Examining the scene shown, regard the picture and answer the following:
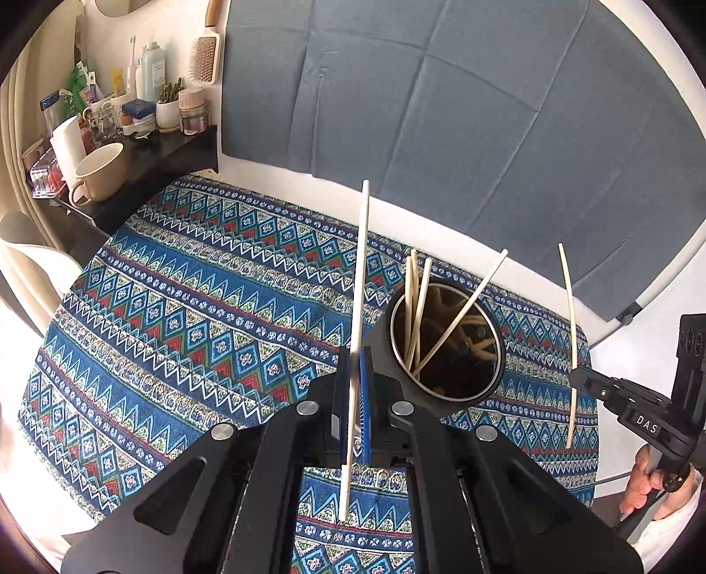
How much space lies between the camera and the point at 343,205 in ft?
1.842

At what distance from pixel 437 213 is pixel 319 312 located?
1.084 feet

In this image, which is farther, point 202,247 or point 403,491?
point 202,247

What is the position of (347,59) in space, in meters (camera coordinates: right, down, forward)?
(-0.009, -0.379, 0.335)

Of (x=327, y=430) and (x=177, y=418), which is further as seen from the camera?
(x=177, y=418)

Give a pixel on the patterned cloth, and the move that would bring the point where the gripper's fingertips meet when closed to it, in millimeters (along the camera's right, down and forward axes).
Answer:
(185, 318), offset (-215, 5, 174)

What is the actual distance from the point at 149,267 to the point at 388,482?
435 mm

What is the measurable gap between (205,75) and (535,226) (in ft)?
2.474

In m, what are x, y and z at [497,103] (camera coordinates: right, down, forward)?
(0.235, -0.298, 0.320)

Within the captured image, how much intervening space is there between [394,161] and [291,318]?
339mm

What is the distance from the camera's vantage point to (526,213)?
0.448 metres

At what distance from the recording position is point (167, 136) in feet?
1.393

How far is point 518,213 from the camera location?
45.5 centimetres

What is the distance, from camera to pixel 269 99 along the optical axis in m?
0.421

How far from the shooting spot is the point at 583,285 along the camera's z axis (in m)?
0.514

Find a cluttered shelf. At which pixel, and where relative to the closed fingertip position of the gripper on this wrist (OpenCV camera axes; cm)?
(146, 159), offset (-40.0, -28.4, 24.1)

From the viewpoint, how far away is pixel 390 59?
319mm

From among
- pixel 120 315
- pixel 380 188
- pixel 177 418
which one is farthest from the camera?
pixel 380 188

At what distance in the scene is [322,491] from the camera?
23.1 centimetres
